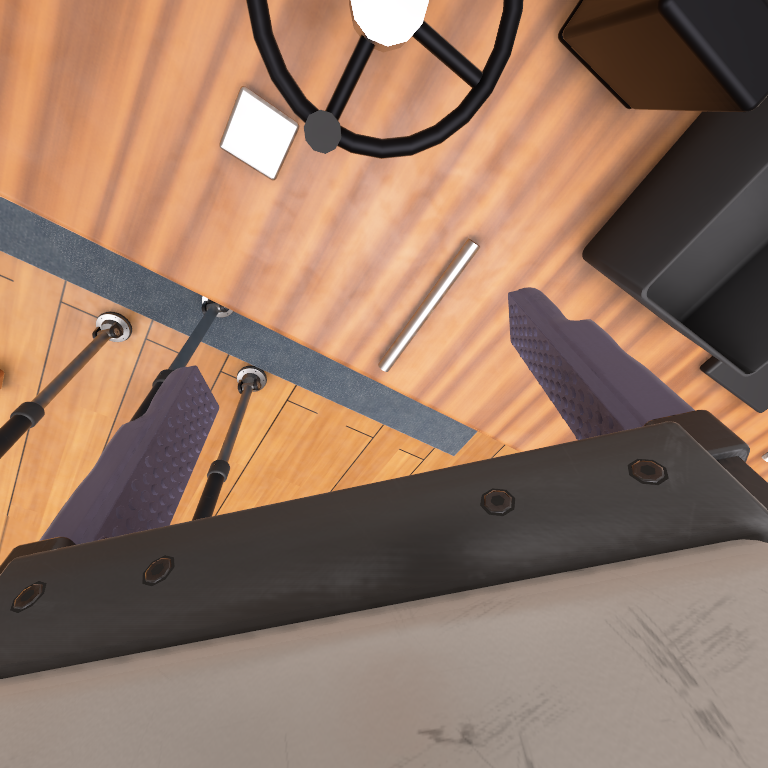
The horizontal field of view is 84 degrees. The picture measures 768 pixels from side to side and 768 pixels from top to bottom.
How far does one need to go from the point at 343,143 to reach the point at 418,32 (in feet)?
0.243

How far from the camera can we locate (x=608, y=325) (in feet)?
1.721

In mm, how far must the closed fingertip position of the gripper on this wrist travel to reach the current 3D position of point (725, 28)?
303

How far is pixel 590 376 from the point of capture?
0.319 feet

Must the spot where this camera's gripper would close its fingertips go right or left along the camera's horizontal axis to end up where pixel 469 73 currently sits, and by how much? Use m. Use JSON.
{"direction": "right", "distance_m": 0.063}

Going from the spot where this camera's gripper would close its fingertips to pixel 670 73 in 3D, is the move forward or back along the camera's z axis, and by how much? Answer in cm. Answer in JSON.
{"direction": "forward", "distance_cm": 14.0}

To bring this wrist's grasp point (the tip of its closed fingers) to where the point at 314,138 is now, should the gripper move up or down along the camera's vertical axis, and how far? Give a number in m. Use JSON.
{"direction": "up", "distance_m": 0.133}

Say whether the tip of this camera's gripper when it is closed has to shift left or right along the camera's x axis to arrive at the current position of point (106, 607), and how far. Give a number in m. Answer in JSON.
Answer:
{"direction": "left", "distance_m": 0.028}

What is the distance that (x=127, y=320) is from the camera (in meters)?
1.272

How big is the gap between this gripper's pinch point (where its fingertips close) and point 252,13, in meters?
0.227

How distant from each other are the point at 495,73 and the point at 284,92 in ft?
0.432

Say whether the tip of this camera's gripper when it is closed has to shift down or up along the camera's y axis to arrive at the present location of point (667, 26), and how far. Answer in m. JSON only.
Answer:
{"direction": "up", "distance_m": 0.201}

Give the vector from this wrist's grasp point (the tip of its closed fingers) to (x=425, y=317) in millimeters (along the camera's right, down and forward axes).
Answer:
(58, -65, 332)

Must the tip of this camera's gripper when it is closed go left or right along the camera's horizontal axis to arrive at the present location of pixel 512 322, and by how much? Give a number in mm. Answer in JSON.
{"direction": "right", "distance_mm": 54}

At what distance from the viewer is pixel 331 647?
4.7 cm

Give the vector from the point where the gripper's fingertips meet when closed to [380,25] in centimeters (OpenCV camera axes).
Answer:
(0.8, -19.0, 8.4)

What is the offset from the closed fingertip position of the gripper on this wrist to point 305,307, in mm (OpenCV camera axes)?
(-80, -76, 331)

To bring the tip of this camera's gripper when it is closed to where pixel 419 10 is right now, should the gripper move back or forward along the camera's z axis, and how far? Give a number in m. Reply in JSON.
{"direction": "forward", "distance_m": 0.082}

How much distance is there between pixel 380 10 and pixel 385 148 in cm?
6.9

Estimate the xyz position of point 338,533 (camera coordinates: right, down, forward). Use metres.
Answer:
(-0.007, 0.021, 0.060)
